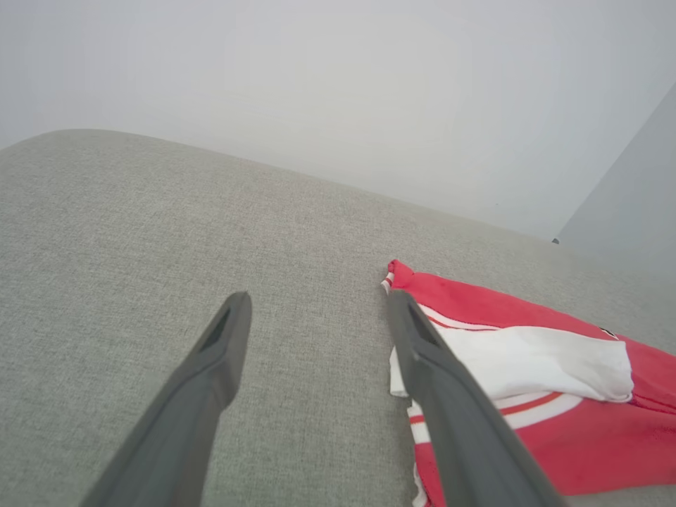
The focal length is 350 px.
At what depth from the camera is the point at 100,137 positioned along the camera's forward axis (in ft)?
1.311

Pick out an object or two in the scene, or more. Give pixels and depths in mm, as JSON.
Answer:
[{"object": "garment", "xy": [579, 415], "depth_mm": 200}]

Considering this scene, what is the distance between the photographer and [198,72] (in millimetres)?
587

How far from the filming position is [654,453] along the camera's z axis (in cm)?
21.6

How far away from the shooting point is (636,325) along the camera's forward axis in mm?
350

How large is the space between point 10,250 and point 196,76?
0.482 meters

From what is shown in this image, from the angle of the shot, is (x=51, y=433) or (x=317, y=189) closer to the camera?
(x=51, y=433)

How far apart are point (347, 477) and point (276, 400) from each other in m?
0.053

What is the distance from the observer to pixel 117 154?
365 millimetres

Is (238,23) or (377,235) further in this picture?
(238,23)

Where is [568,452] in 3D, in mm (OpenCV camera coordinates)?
(133, 115, 201)

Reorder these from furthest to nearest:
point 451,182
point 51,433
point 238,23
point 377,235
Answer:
point 451,182 > point 238,23 > point 377,235 > point 51,433

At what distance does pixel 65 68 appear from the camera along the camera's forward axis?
1.924ft

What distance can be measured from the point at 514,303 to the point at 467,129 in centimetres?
45.6

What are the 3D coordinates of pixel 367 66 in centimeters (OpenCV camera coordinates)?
(5.0, -31.9, 57.5)

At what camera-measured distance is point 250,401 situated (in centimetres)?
18.9

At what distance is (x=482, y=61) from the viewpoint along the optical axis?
566 mm

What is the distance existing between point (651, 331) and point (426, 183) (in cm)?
43.7
